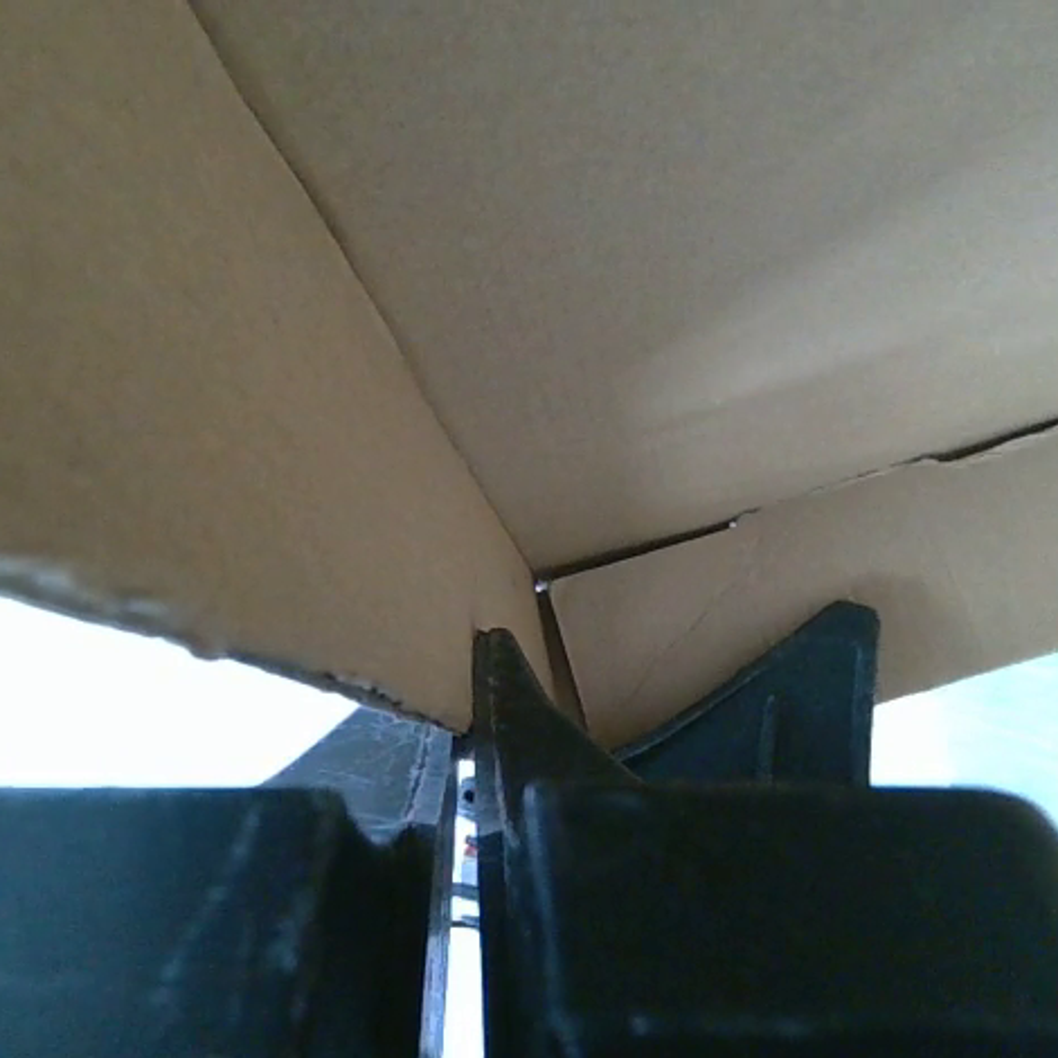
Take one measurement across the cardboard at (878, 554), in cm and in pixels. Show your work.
Real span ≈ 5.8 cm
Edges: (857, 481), (918, 689)
Span in pixels = sqrt((918 - 857)^2 + (689 - 481)^2) = 217 px
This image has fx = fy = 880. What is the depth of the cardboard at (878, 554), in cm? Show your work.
Distance from the camera = focal length * real span / span in pixels = 880 * 5.8 / 217 = 23.5 cm
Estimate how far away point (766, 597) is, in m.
0.237
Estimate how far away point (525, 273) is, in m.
0.117
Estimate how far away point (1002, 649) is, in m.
0.233
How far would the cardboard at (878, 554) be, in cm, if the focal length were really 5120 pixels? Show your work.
Distance from the camera = focal length * real span / span in pixels = 5120 * 5.8 / 217 = 136.8 cm
